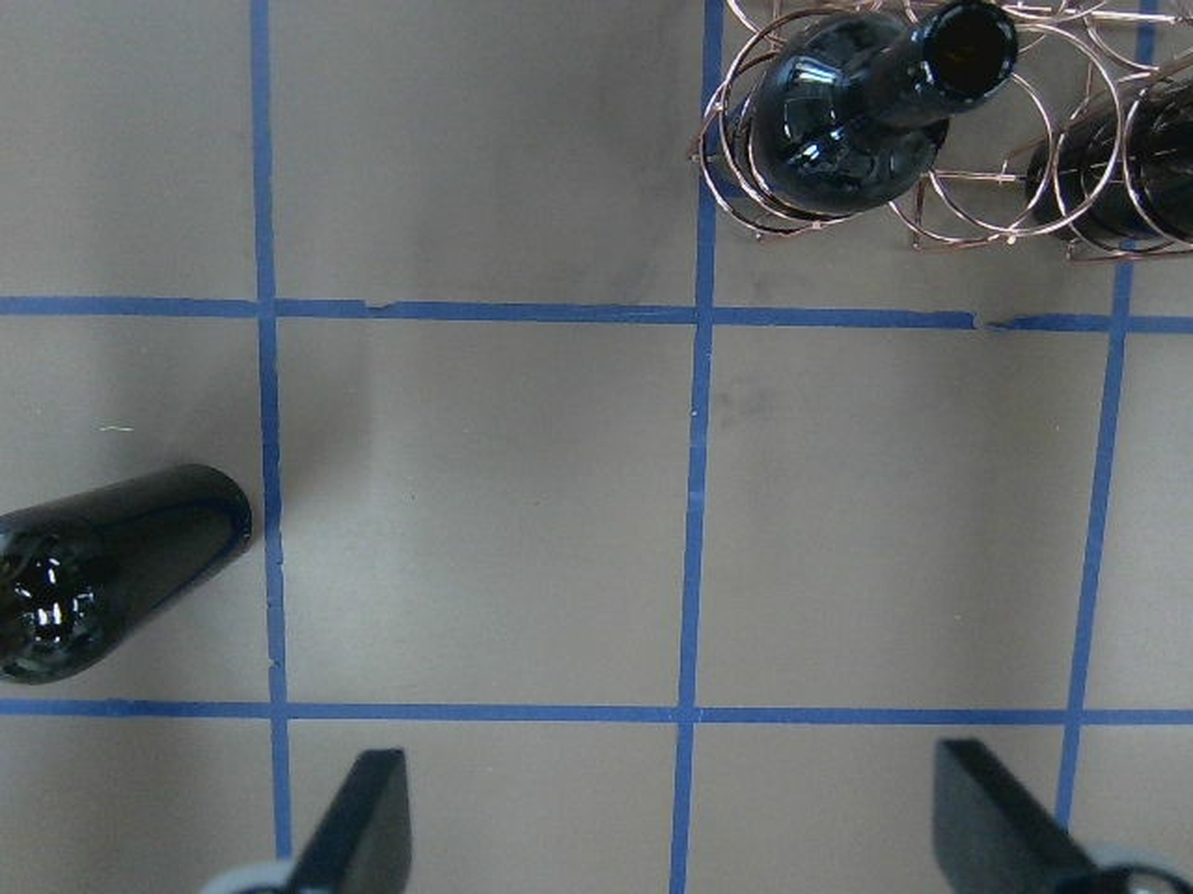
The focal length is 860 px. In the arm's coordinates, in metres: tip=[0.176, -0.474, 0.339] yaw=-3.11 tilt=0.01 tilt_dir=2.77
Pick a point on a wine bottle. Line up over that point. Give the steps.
Wine bottle: at (94, 559)
Where the gripper would land: (618, 490)
Gap right in the picture ≈ -0.216 m
Gap up in the picture ≈ -0.003 m
Picture right, in the arm's axes = (cos(yaw), sin(yaw)) = (cos(-3.11), sin(-3.11)) = (-1.000, -0.032)
Picture up, in the arm's axes = (-sin(yaw), cos(yaw)) = (0.032, -1.000)
Move = gap right × picture right + gap up × picture up = -0.216 × (-1.000, -0.032) + (-0.003) × (0.032, -1.000) = (0.216, 0.010) m
Goal = tip + move = (0.176, -0.474) + (0.216, 0.010) = (0.392, -0.464) m
Length of the move = √(0.216² + 0.010²) = 0.216 m
Lined up before the move (within 0.02 m)? 0.216 ≥ 0.02, so no
